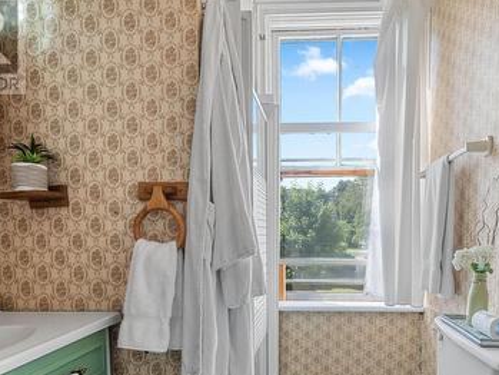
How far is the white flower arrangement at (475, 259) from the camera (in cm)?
129.7
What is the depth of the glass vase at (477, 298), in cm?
127.1
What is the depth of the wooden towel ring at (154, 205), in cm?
135.3
